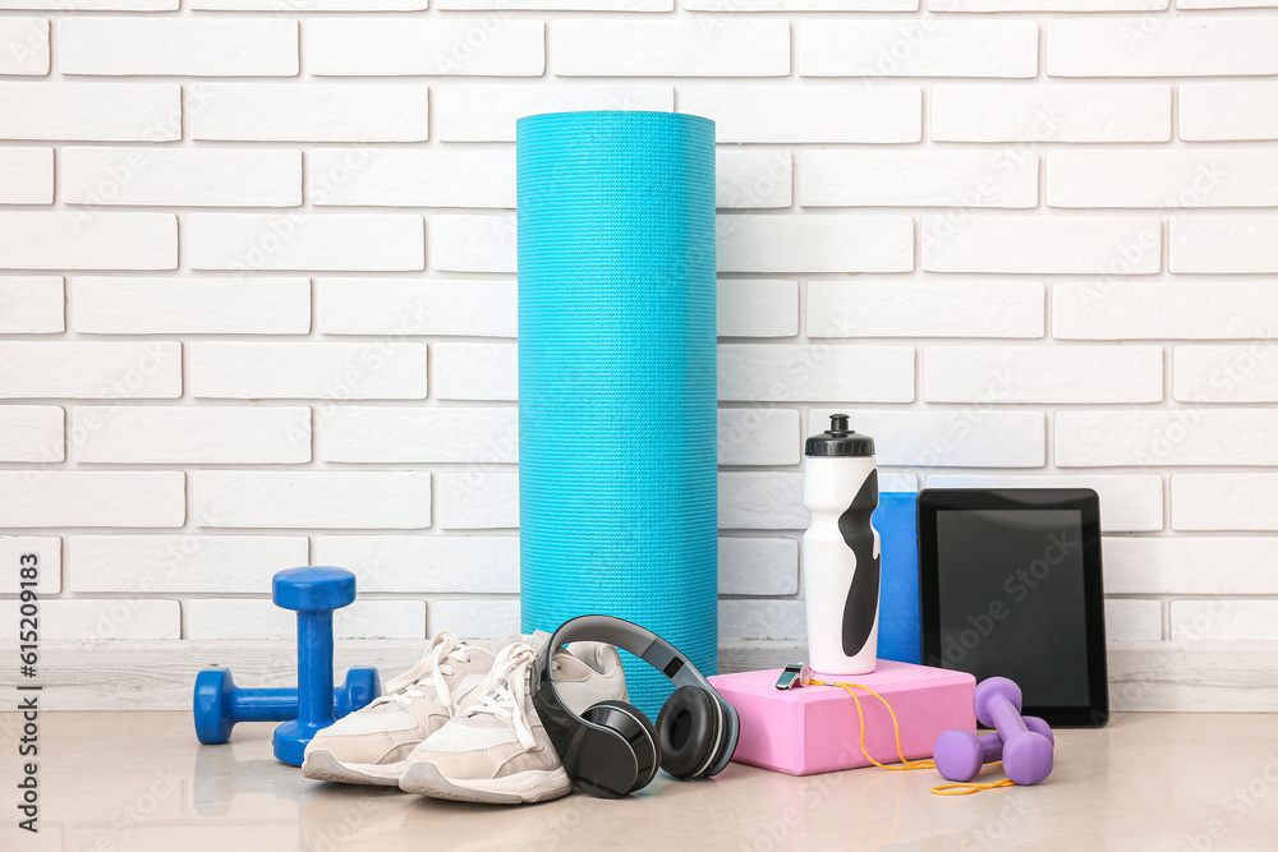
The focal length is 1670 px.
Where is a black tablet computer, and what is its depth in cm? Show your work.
Position in the image: (1016, 593)
Endpoints: (962, 488), (1085, 726)
Span in the image = √((1085 - 962)² + (726 - 488)²) = 268 px
Physical span ≈ 27.8 cm
Depth = focal length × physical span / span in the image = 1670 × 27.8 / 268 = 173.2 cm
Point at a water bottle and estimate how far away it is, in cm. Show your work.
Position in the image: (841, 552)
Endpoints: (839, 414), (844, 675)
Span in the image = √((844 - 839)² + (675 - 414)²) = 261 px
Physical span ≈ 24.8 cm
Depth = focal length × physical span / span in the image = 1670 × 24.8 / 261 = 158.7 cm
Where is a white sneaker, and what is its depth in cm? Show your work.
Position in the image: (510, 730)
Endpoints: (421, 793), (615, 648)
Span in the image = √((615 - 421)² + (793 - 648)²) = 242 px
Physical span ≈ 21.1 cm
Depth = focal length × physical span / span in the image = 1670 × 21.1 / 242 = 145.6 cm
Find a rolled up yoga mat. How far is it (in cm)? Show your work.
Position in the image: (619, 377)
Endpoints: (608, 116), (649, 714)
Span in the image = √((649 - 608)² + (714 - 116)²) = 599 px
Physical span ≈ 58.9 cm
Depth = focal length × physical span / span in the image = 1670 × 58.9 / 599 = 164.2 cm
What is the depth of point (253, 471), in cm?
181.2
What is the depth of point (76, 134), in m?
1.80
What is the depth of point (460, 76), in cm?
180.4
